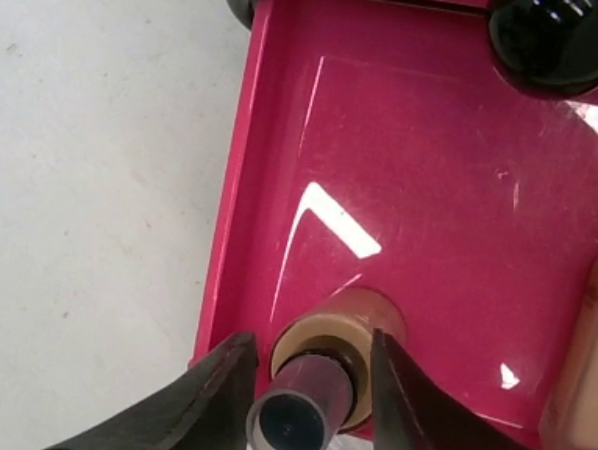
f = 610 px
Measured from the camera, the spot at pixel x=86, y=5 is 332mm away.
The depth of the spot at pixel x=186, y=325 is 297mm.
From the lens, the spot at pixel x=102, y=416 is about 301mm away.
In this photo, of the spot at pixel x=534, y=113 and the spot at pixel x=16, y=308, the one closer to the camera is the spot at pixel x=534, y=113.
